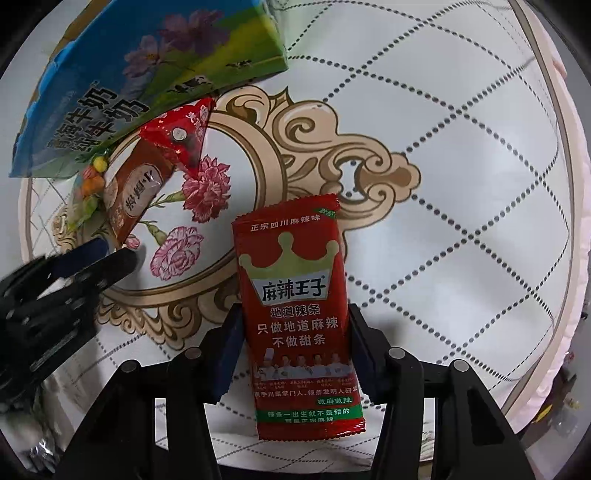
Prompt: open gripper how much for the red spicy-strip packet? Tell me briefly.
Response: Around 4.5 centimetres across.

Prompt: Please report the distance between the lens and the white quilted cloth. Tell me briefly.
Response: Around 9.4 centimetres.

